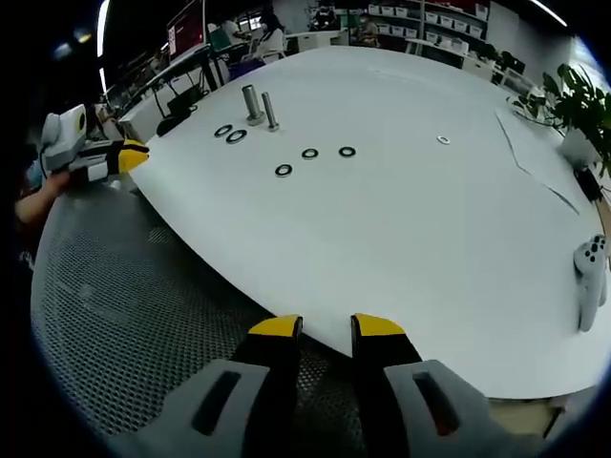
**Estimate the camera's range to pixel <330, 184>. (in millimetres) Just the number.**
197

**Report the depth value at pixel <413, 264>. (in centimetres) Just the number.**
14.5

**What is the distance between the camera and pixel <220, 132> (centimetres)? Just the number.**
30.0

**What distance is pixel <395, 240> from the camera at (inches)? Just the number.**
6.2

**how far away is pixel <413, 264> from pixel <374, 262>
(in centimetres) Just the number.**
3.2

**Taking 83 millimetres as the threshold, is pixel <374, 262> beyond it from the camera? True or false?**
true

